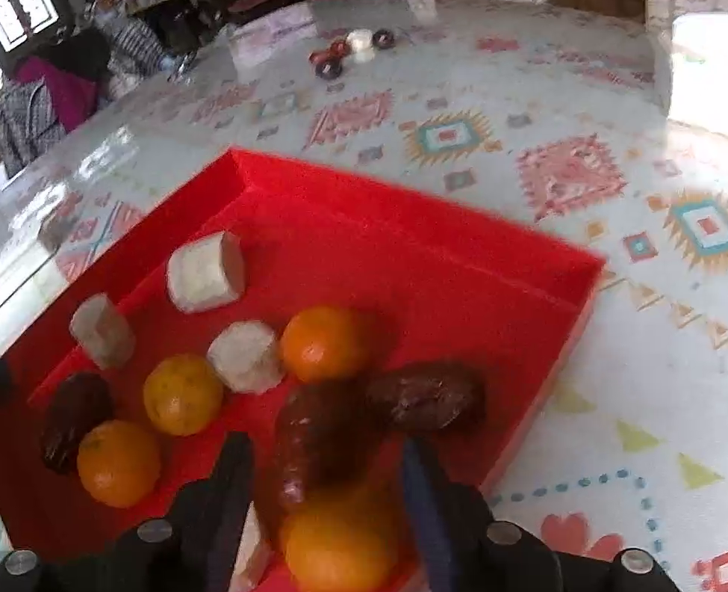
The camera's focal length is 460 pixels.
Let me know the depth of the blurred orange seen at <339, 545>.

11.1 centimeters

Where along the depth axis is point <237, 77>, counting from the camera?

50.7 centimeters

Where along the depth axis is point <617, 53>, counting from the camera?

38.0 centimeters

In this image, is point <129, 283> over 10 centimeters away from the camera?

yes

